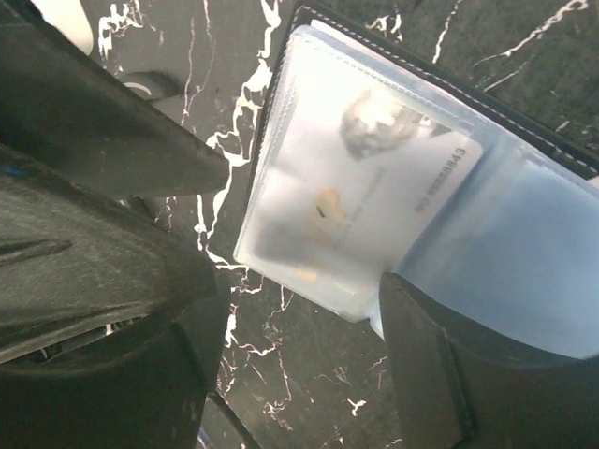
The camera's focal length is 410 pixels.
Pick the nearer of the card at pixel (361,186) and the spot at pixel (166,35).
the card at pixel (361,186)
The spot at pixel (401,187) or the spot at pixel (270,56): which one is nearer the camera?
the spot at pixel (401,187)
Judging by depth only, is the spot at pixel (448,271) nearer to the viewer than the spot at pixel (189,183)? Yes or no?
yes
